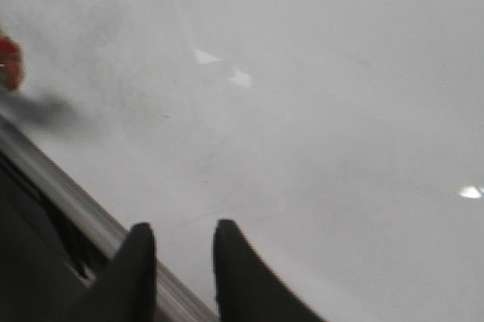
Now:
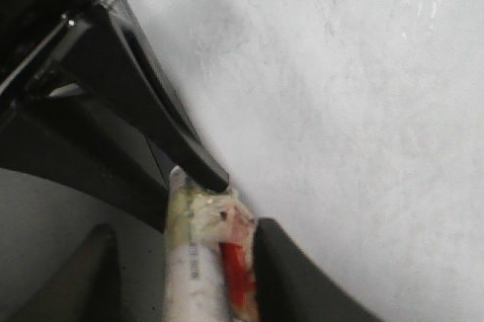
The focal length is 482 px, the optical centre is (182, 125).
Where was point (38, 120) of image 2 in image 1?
out of view
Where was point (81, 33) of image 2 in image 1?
out of view
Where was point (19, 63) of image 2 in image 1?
out of view
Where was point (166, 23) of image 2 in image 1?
out of view
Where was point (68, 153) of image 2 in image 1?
out of view
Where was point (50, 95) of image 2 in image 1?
out of view
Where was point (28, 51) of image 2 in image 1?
out of view
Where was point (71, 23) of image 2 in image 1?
out of view
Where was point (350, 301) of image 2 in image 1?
on the gripper
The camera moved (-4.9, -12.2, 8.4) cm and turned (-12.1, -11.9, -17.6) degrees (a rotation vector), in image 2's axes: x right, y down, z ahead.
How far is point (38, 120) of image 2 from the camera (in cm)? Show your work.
Same point in image 1: out of view, so can't triangulate
Estimated depth ≈ 15.6 cm
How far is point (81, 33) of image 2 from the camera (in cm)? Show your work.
Same point in image 1: out of view, so can't triangulate
Estimated depth ≈ 14.5 cm
